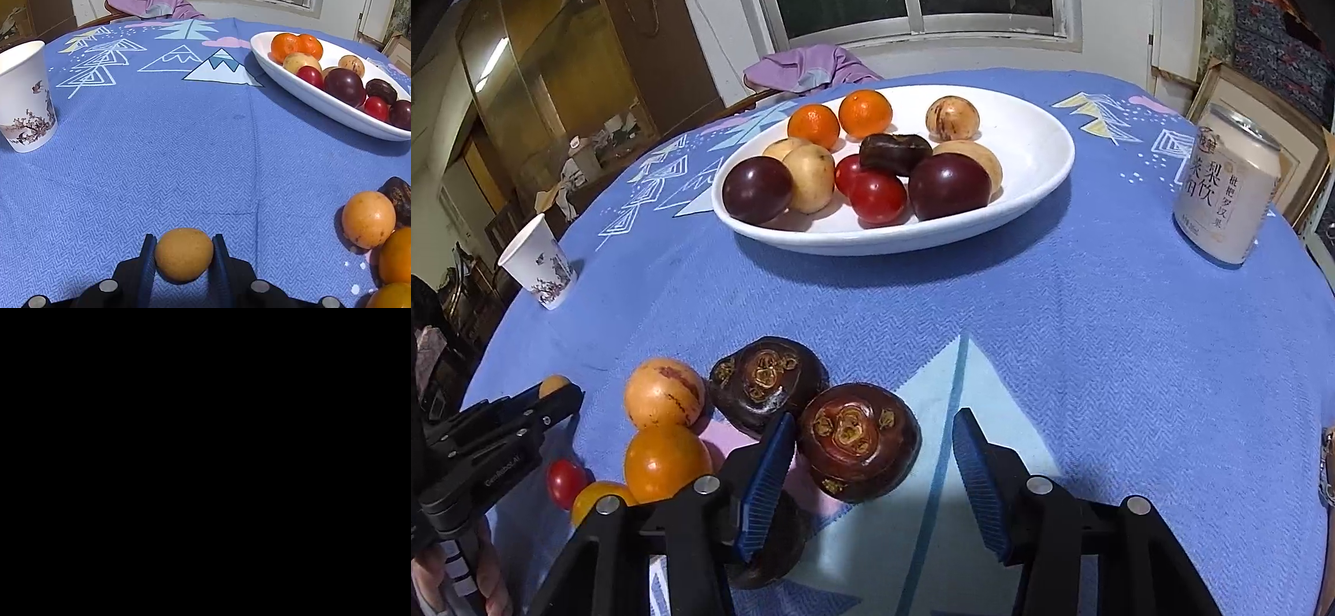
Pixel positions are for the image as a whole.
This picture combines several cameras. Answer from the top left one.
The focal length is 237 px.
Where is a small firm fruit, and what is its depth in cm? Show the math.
Position in the image: (183, 254)
Opposite edges: (183, 227), (183, 283)
Size in pixels = 283 - 227 = 56 px
Real size: about 2.7 cm
Distance from the camera = focal length * real size / size in pixels = 237 * 2.7 / 56 = 11.4 cm
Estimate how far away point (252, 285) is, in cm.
7.6
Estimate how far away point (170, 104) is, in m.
0.213
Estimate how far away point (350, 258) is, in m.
0.118
